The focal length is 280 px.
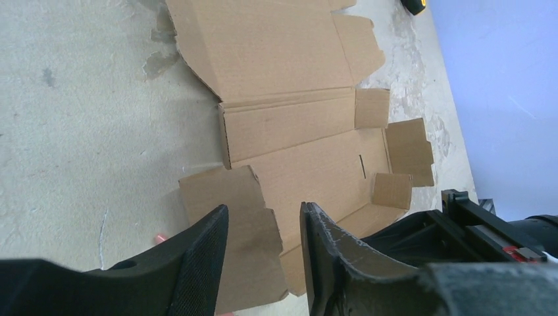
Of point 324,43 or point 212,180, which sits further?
point 324,43

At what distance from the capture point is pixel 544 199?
569 mm

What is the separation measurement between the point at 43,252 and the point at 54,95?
0.09 metres

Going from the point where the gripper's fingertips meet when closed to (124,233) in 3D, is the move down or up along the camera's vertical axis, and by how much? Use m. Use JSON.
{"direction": "down", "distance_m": 0.021}

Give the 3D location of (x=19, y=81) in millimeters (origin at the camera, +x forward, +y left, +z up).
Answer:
(151, 142, 42)

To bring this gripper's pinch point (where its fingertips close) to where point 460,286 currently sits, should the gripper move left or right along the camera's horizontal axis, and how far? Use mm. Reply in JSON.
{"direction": "right", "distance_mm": 28}

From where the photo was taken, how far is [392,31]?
43.8 cm

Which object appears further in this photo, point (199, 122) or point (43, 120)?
point (199, 122)

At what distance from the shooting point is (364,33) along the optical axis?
1.222 ft

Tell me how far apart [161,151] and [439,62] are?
0.56 metres

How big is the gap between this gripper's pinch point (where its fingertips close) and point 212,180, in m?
0.05

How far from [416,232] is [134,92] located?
237mm

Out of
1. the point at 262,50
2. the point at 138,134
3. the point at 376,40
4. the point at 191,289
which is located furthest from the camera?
the point at 376,40

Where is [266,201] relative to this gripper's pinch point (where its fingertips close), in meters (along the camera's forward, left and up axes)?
(0.097, 0.006, -0.012)

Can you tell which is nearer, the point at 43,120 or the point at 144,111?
the point at 43,120

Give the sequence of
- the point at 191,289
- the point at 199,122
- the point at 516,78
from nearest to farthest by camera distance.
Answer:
the point at 191,289, the point at 199,122, the point at 516,78

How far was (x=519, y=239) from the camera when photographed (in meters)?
0.16

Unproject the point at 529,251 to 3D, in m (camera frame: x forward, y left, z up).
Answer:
(0.150, -0.132, -0.050)

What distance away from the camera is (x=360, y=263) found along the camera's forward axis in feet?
0.25

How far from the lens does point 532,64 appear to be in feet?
1.69

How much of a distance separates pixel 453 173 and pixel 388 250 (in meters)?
0.40

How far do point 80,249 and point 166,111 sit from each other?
10.0 cm

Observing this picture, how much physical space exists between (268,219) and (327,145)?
0.15 m

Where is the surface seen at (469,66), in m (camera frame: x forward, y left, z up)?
(0.582, -0.387, 0.191)

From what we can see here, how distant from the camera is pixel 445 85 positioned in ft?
1.83

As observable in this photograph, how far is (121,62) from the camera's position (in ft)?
0.61

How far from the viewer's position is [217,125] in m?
0.22
